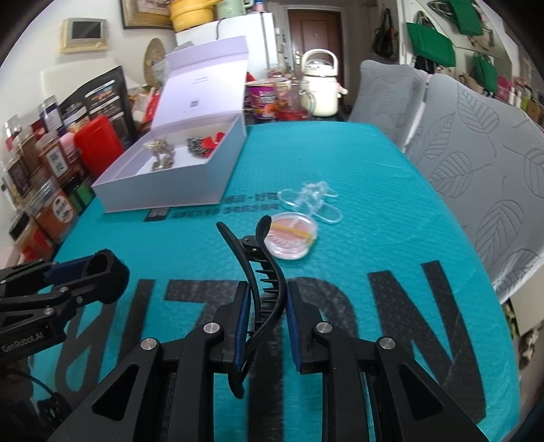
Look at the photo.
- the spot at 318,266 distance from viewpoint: 18.0 cm
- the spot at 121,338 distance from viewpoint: 14.1 cm
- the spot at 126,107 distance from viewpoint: 37.4 cm
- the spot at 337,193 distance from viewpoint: 24.5 cm
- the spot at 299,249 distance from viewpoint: 18.1 cm
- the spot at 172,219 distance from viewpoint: 24.7 cm
